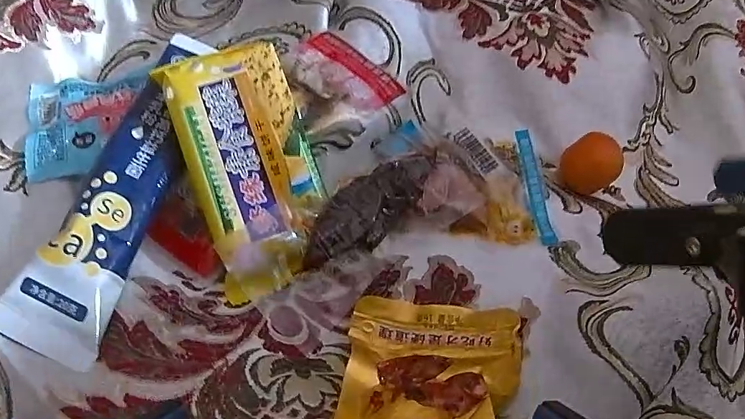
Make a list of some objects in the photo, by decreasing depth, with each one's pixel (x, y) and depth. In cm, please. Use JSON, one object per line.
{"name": "orange fruit", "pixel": [594, 161], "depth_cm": 25.8}
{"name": "red and clear packet", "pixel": [324, 64], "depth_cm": 25.7}
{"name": "clear plastic snack packet", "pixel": [506, 216], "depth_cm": 25.3}
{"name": "red and clear packet", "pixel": [179, 227], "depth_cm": 22.1}
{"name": "light blue snack packet", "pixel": [72, 120], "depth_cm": 22.0}
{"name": "dark brown wrapped snack", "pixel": [363, 212], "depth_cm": 21.6}
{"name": "yellow snack packet", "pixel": [227, 110], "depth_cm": 20.9}

